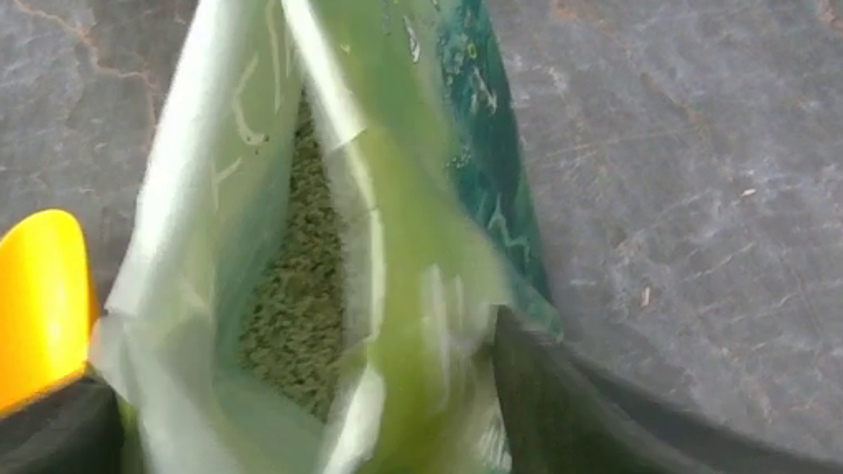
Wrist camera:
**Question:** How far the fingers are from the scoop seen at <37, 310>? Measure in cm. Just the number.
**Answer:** 22.8

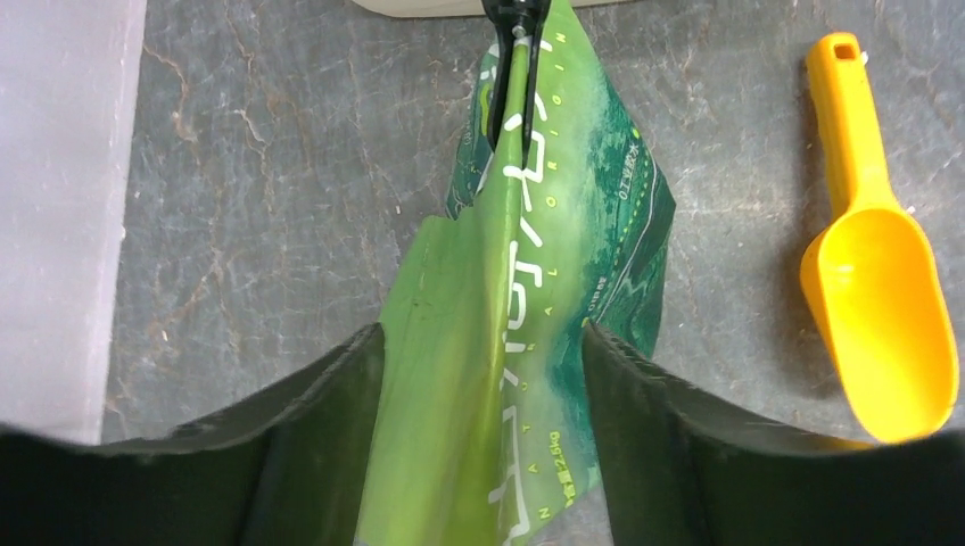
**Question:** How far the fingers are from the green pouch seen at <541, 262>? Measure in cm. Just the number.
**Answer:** 3.2

